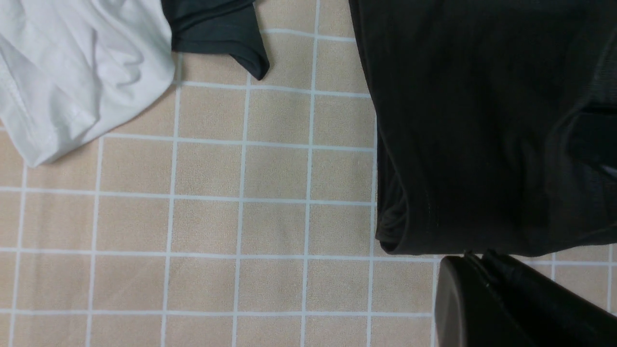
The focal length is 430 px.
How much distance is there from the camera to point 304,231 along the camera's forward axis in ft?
1.012

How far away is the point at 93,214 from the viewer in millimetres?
291

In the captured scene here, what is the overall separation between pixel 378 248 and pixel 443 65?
14.2 centimetres

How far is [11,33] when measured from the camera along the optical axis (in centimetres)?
26.3

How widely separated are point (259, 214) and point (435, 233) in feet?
0.408

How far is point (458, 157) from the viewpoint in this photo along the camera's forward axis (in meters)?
0.319

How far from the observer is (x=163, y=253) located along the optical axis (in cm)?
29.6

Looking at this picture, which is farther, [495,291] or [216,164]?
[216,164]

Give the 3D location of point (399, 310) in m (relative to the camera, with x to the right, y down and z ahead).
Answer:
(0.065, 0.096, 0.316)

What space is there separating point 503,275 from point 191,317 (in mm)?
244

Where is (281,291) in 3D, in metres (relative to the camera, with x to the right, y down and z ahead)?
(-0.020, 0.079, 0.306)

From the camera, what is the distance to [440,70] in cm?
31.9

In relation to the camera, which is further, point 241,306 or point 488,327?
point 241,306

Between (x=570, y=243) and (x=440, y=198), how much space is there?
99 mm

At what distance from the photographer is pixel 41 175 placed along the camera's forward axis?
0.287m

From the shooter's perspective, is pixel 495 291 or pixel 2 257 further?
pixel 2 257

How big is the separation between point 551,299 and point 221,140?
244mm

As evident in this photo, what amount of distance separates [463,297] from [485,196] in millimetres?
247

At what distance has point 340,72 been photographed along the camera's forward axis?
31.2cm

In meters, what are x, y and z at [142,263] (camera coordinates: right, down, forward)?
(-0.112, 0.057, 0.294)

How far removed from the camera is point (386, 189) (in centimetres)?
31.5
